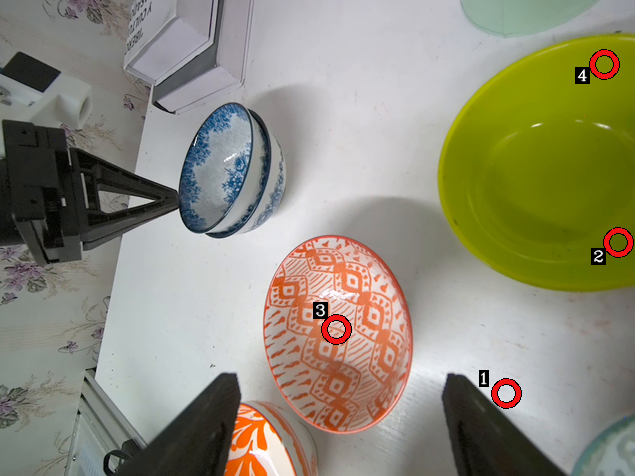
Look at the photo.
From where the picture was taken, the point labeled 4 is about 4.6 inches away.
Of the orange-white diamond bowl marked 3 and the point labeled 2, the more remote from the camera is the orange-white diamond bowl marked 3.
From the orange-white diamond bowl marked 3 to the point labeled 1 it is 4.8 inches.
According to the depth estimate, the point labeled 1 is 6.3 inches from the camera.
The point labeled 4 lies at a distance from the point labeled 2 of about 3.2 inches.
